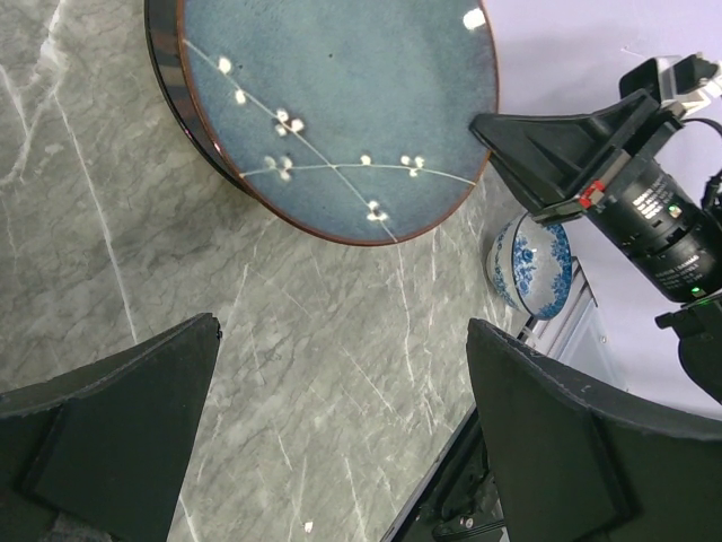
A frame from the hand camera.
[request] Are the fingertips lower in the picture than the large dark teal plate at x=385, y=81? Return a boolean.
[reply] True
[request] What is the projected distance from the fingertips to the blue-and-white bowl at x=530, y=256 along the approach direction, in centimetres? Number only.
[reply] 26
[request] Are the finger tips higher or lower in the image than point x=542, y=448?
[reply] Higher
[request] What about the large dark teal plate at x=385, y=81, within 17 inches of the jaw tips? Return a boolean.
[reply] True
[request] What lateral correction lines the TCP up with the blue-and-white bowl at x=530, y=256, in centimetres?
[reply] right by 20
